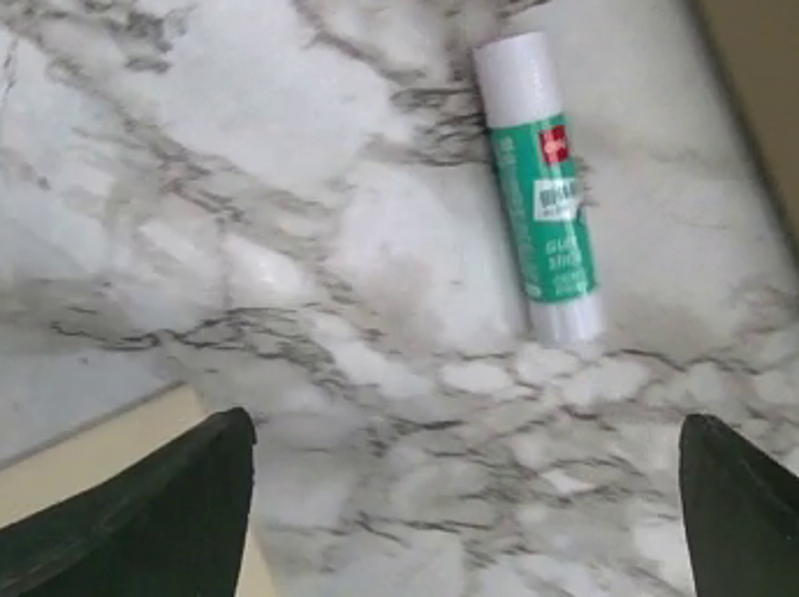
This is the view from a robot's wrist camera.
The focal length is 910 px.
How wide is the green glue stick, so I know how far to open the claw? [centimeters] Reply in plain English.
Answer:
Approximately 2.0 centimetres.
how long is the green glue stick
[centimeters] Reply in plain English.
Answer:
I'd say 8.4 centimetres.
